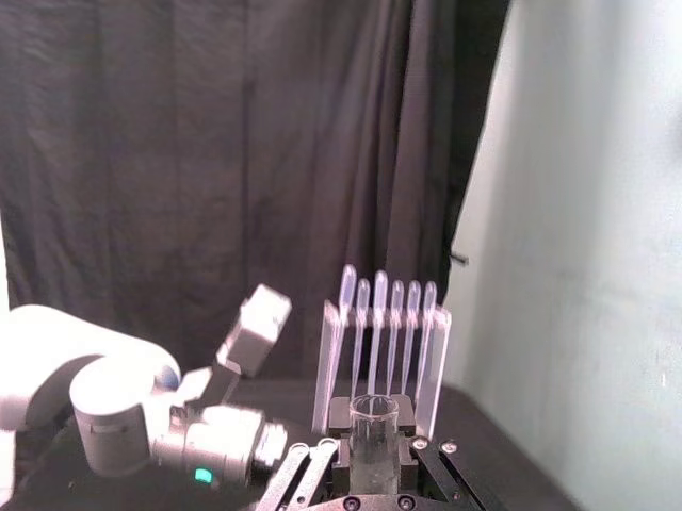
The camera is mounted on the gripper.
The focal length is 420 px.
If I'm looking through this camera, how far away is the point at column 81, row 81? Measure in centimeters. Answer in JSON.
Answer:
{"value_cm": 101.5}
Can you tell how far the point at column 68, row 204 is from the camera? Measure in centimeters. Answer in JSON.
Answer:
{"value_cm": 105.3}
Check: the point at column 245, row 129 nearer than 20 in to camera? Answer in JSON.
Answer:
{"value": false}
